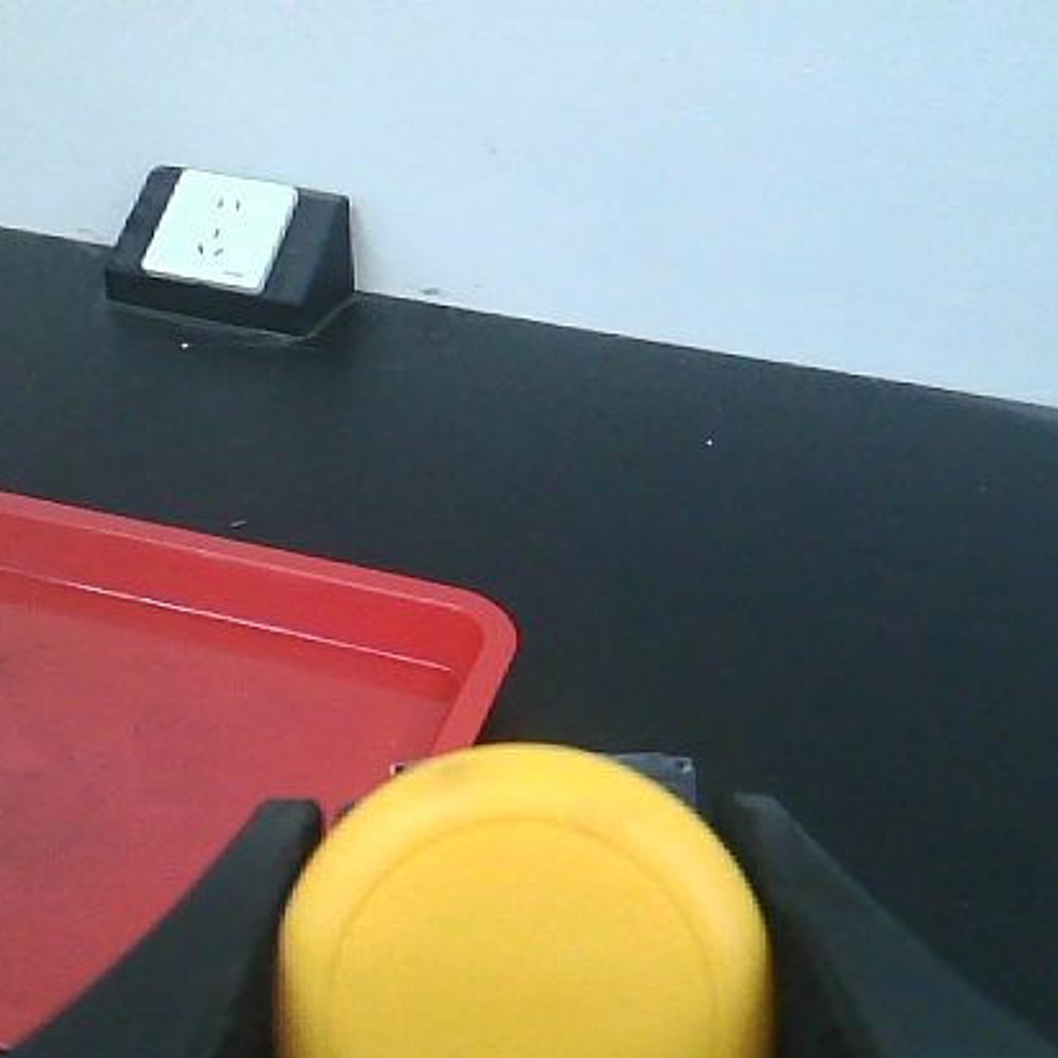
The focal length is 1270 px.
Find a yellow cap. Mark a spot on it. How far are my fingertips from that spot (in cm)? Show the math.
Where the fingertips would meet: pixel (515, 893), depth ≈ 12.0 cm
Yellow cap: pixel (525, 1007), depth ≈ 8.5 cm
Ahead = object depth − fingertip depth = 8.5 − 12.0 = -3.5 cm
Right of the fingertips ≈ 0.1 cm
Down from the fingertips ≈ -0.1 cm
Distance = √(ahead² + right² + down²) = √((-3.5)² + 0.1² + (-0.1)²) = 3.5 cm
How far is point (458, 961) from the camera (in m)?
0.09
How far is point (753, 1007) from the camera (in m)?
0.09
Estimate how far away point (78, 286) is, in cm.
89.0
